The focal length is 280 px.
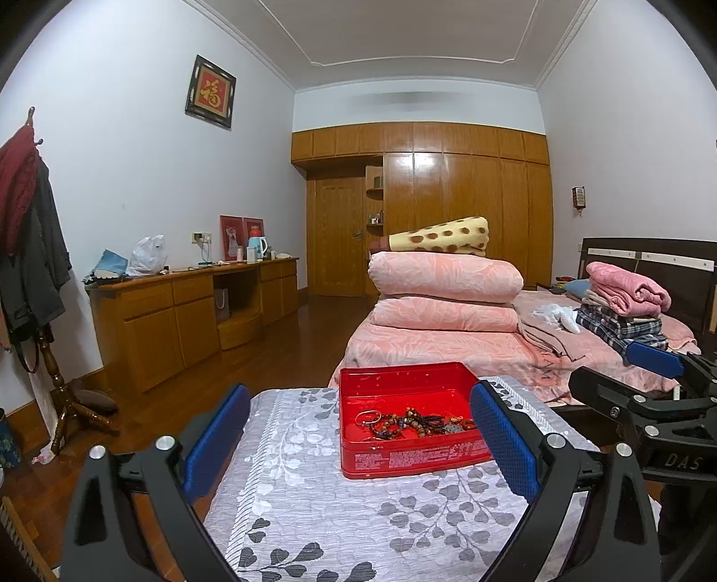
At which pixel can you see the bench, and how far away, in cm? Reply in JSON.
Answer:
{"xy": [314, 507], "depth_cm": 25.3}

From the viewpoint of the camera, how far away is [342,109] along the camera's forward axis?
11.040 ft

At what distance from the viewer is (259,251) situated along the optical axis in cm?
239.4

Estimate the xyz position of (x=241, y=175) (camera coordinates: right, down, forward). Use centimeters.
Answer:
(-123.4, -123.9, 259.8)

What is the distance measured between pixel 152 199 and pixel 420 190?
2.924m

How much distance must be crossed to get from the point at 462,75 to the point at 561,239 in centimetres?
262.9

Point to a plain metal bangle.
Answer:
[368,419]

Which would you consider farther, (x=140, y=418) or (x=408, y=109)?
(x=408, y=109)

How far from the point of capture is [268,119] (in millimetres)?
2925

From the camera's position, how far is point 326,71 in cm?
300.1

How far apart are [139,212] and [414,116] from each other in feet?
11.093

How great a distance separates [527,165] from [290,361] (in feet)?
11.867

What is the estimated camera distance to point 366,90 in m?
3.259

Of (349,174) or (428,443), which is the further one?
(349,174)

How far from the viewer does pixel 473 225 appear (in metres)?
1.092

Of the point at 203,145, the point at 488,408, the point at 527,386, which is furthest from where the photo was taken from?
the point at 203,145

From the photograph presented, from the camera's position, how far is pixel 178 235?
1869mm

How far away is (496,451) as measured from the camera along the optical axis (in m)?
0.078

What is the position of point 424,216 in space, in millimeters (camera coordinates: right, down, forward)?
(814, -933, 3337)

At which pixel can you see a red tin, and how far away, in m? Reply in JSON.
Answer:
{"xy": [407, 457], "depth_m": 0.305}
